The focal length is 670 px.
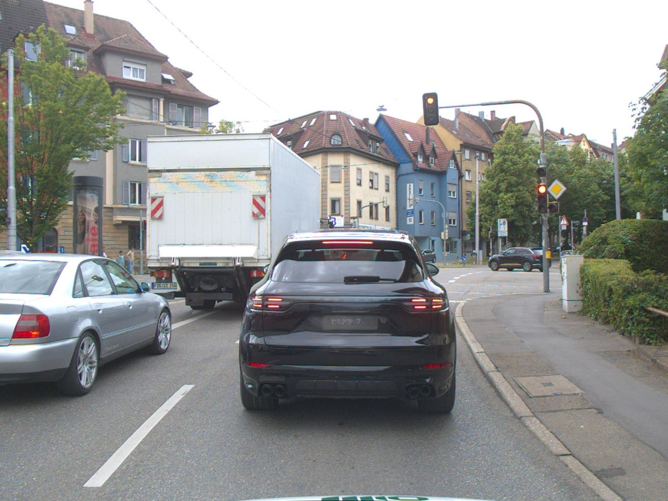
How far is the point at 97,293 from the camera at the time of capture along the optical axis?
24.2 feet

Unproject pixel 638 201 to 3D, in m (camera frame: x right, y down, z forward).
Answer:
(7.59, -1.15, 16.71)

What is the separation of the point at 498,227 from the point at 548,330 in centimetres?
5459

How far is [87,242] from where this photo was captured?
1325 inches

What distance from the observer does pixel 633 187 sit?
17.0 metres

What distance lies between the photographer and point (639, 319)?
8804 mm

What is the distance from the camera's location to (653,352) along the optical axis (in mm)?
7951

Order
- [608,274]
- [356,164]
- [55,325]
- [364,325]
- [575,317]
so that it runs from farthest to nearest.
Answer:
1. [356,164]
2. [575,317]
3. [608,274]
4. [55,325]
5. [364,325]

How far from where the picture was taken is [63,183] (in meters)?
29.5

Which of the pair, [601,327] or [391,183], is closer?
[601,327]

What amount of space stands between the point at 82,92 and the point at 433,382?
90.0ft

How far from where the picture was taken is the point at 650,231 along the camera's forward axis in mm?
15969

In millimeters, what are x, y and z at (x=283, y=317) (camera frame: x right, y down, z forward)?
(-424, 531, 5657)

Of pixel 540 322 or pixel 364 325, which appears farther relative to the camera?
pixel 540 322

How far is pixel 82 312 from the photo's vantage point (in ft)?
22.4

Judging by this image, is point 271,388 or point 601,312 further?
point 601,312

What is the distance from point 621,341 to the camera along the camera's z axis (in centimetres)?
913

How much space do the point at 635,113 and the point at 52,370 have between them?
14573 mm

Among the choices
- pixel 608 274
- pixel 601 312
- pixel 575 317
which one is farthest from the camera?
pixel 575 317

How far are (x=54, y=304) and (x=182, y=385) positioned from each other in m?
1.62

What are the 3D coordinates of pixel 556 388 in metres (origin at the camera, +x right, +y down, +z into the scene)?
(2.26, 1.34, 6.84)

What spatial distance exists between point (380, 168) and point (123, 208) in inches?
1265

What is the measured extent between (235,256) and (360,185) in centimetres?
5886
